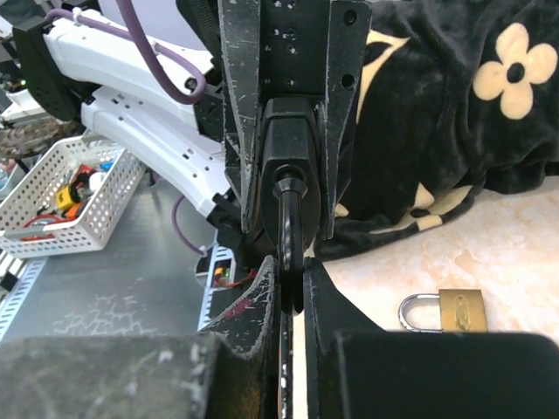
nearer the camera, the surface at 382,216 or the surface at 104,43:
The surface at 104,43.
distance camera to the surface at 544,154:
491 mm.
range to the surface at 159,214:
744 mm.
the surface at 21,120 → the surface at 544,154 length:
1412 mm.
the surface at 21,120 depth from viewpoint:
1246 mm.
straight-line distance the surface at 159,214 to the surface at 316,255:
342 mm.
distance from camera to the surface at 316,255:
565 mm.
